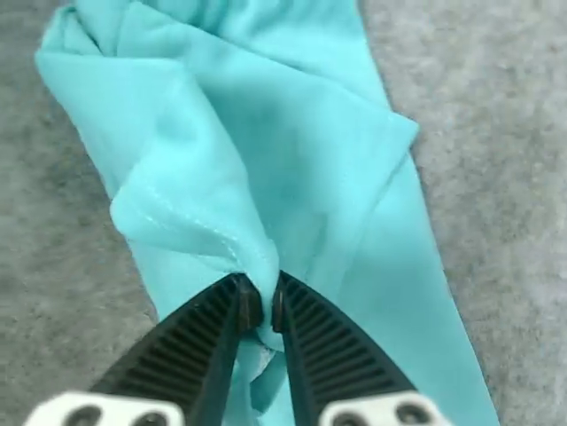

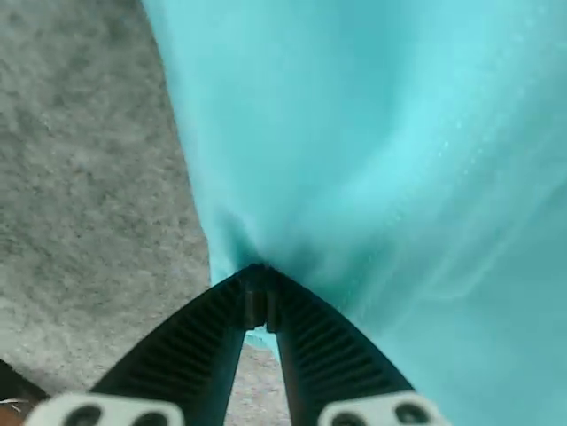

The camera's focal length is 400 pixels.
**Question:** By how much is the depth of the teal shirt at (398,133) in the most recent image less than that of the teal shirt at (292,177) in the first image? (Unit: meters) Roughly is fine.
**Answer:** 0.06

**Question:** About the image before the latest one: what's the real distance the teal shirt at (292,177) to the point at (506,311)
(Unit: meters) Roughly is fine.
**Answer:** 0.12

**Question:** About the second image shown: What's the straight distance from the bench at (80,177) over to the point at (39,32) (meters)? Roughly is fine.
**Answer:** 0.04

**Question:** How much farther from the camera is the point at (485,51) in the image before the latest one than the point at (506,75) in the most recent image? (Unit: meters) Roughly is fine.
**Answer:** 0.07

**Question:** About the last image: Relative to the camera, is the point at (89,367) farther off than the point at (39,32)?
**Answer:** yes

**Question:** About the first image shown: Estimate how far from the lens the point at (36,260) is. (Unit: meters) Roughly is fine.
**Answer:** 0.16

